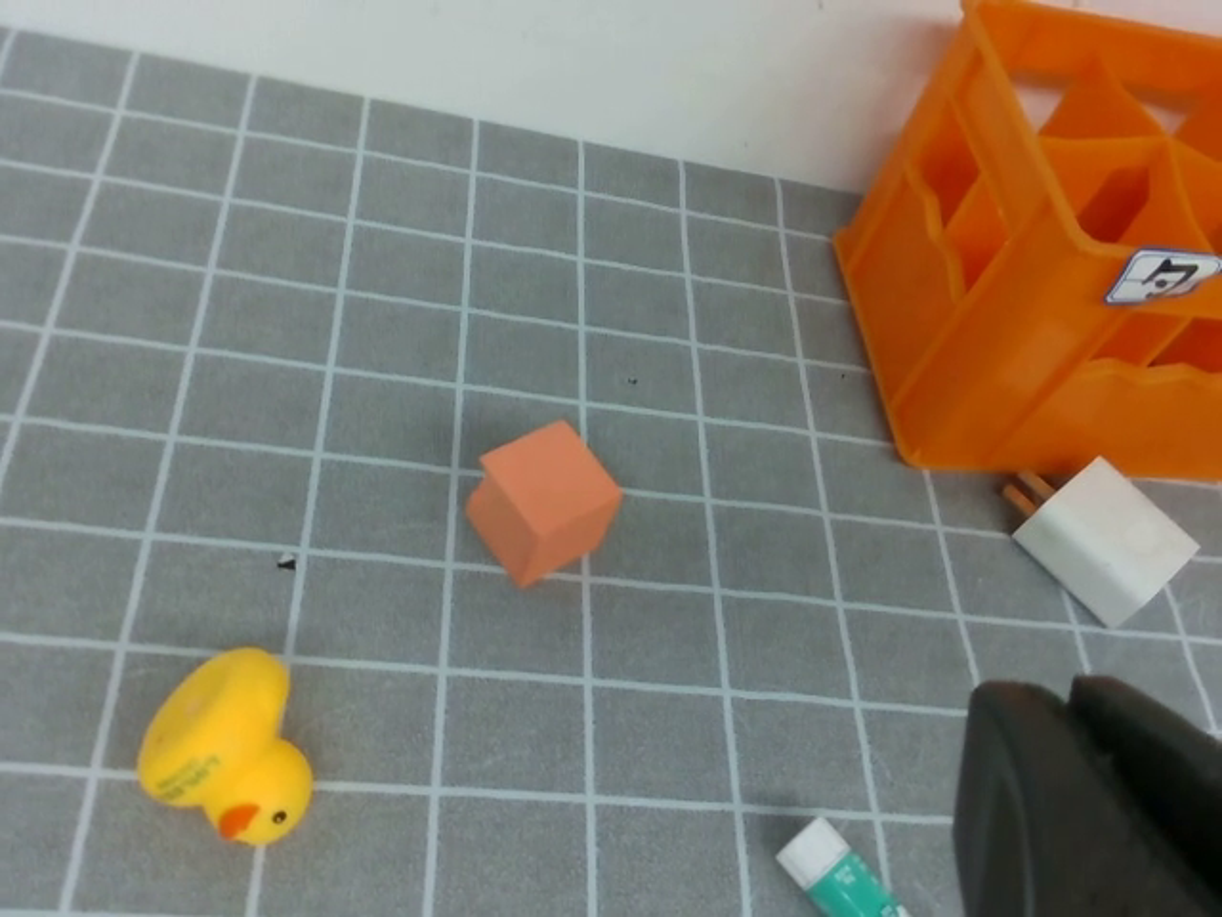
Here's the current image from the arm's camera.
**Question:** In photo terms, if a rope tied to the yellow duck is pulled leftwards, does the yellow duck move away from the centre or toward the centre?
**Answer:** away from the centre

**Question:** If you slide a sheet of paper up over the printed photo from its bottom edge, which of the orange cube at (545, 501) or the yellow duck gets hidden first?
**Answer:** the yellow duck

**Question:** Is it wrong to say that the orange cube at (545, 501) sits right of the yellow duck from the camera's point of view?
**Answer:** no

**Question:** If this photo were rotated 180 degrees, which would then sit nearer the bottom edge, the yellow duck or the orange cube at (545, 501)?
**Answer:** the orange cube

